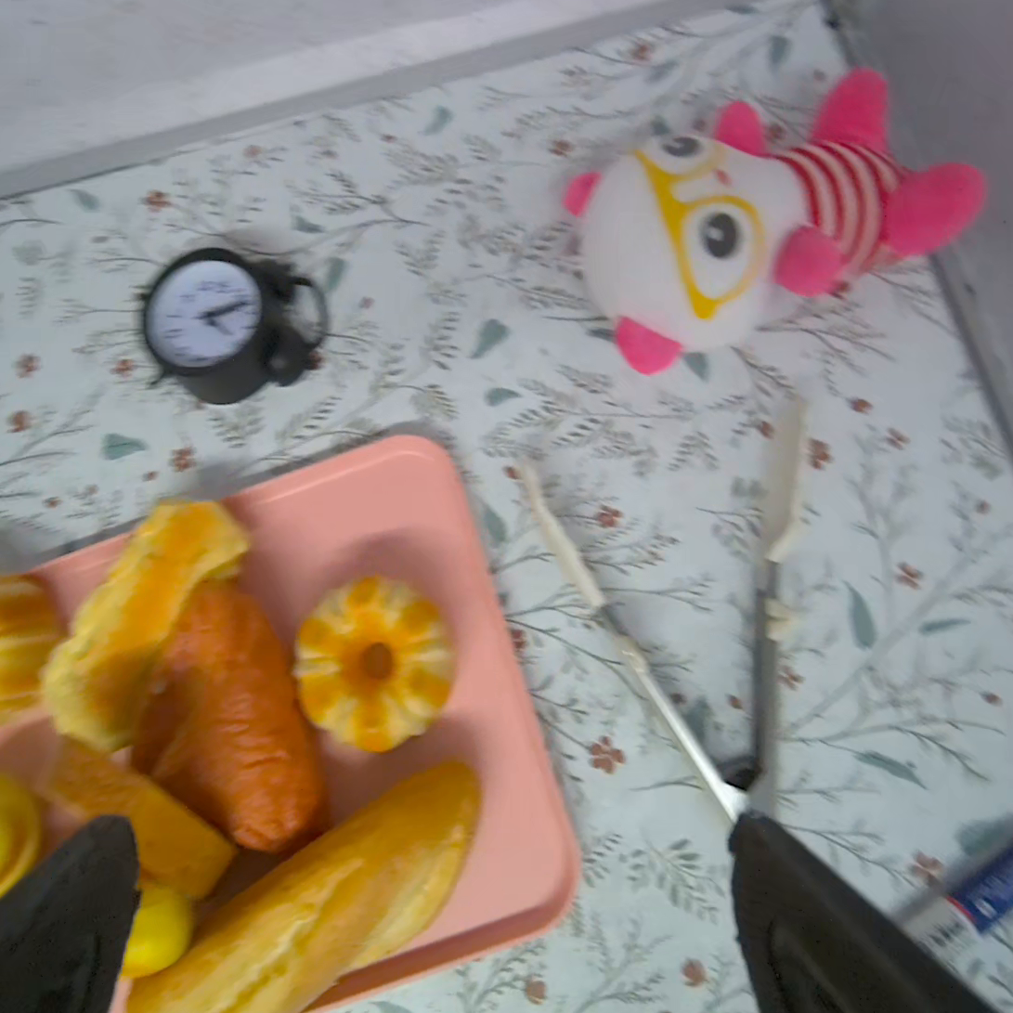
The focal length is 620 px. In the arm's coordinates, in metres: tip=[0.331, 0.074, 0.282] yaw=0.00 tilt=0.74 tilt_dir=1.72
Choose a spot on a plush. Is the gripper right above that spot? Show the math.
Plush: at (737, 235)
Going straight down, the gripper lands at: (498, 726)
Error right in the picture ≈ 0.134 m
Error up in the picture ≈ 0.229 m
Picture right, in the arm's axes = (cos(yaw), sin(yaw)) = (cos(0.00), sin(0.00)) = (1.000, 0.000)
Picture up, in the arm's axes = (-sin(yaw), cos(yaw)) = (0.000, 1.000)
Move = error right × picture right + error up × picture up = 0.134 × (1.000, 0.000) + 0.229 × (0.000, 1.000) = (0.134, 0.229) m
Target = tip + move = (0.331, 0.074) + (0.134, 0.229) = (0.465, 0.303) m
Distance to move = √(0.134² + 0.229²) = 0.265 m
Lined up (within 0.02 m)? 0.265 ≥ 0.02, so no
